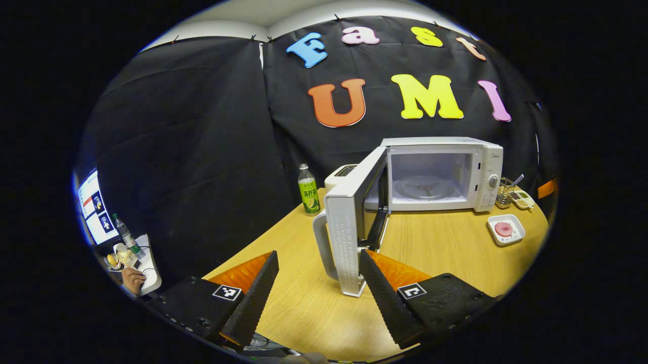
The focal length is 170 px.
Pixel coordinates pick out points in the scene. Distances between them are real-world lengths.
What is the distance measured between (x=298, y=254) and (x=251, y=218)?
0.516 m

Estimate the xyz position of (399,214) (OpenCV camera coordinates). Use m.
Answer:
(0.242, 0.110, 0.464)

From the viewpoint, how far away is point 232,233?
27.96 inches

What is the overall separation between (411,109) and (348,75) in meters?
0.380

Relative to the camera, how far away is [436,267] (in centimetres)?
22.9

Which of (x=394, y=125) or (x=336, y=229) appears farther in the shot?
(x=394, y=125)

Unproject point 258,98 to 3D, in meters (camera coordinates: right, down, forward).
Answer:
(-0.342, -0.511, 0.693)

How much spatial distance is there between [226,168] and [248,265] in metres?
0.704

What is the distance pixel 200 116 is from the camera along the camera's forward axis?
52.7cm

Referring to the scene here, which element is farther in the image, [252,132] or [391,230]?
[252,132]

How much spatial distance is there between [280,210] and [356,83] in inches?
34.46

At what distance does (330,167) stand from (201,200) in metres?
0.674

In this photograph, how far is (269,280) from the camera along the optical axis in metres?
0.103

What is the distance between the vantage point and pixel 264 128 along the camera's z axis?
75.1 centimetres

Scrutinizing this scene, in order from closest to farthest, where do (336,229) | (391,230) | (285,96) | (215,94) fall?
(336,229)
(391,230)
(215,94)
(285,96)

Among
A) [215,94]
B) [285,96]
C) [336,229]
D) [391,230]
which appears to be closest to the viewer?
[336,229]

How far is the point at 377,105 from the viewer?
0.665 m

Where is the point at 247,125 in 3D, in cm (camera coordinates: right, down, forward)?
(-37.6, -32.8, 68.9)

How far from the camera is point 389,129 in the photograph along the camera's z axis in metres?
0.685

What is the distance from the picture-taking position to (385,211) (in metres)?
0.434

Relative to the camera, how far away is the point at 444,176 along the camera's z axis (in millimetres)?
503

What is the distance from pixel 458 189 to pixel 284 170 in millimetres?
818
